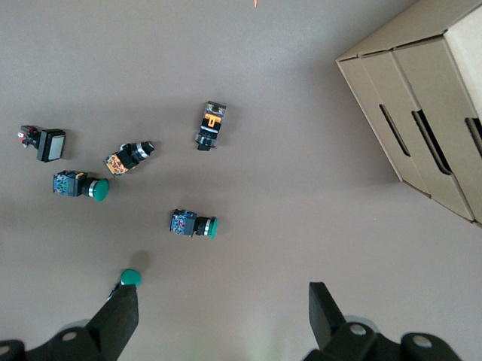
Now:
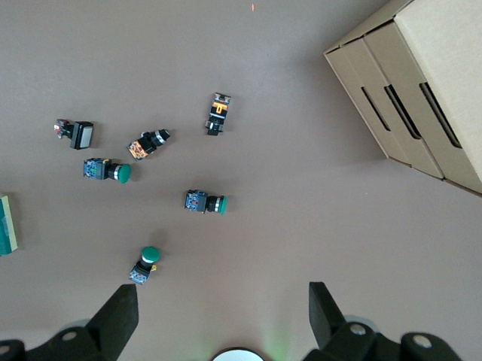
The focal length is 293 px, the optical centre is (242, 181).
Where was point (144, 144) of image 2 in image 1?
[124, 158]
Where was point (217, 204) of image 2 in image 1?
[207, 228]
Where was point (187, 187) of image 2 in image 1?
[174, 207]
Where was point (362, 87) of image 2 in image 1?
[381, 105]
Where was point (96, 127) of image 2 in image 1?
[68, 136]
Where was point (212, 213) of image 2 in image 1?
[201, 237]
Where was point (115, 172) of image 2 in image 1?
[90, 189]
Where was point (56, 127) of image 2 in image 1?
[21, 135]
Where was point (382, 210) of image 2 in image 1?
[390, 237]
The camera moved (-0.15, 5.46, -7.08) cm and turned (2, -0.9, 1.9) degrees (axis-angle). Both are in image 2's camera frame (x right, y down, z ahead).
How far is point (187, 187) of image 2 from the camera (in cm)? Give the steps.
In image 1: (174, 207)
Lens distortion: small
With the camera's turn undone = (174, 207) rotated by (-2, 0.9, -1.9) degrees = (180, 219)
Disparity in y = 219 - 187 = 32 px
Pixels from centre = 219 - 181 = 38 px
Depth = (focal length × move down - pixels from centre × move ahead) / disparity = (293 × 5.46 - 38 × (-7.08)) / 32 = (1599.78 - (-269.04)) / 32 = 1868.82 / 32 = 58.4 cm
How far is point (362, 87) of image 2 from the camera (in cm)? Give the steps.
In image 1: (381, 105)
Lens distortion: small
With the camera's turn undone = (381, 105) rotated by (-2, 0.9, -1.9) degrees = (383, 111)
Disparity in y = 111 - 87 = 24 px
Pixels from centre = 111 - 181 = -70 px
Depth = (focal length × move down - pixels from centre × move ahead) / disparity = (293 × 5.46 - (-70) × (-7.08)) / 24 = (1599.78 - 495.6) / 24 = 1104.18 / 24 = 46.0 cm
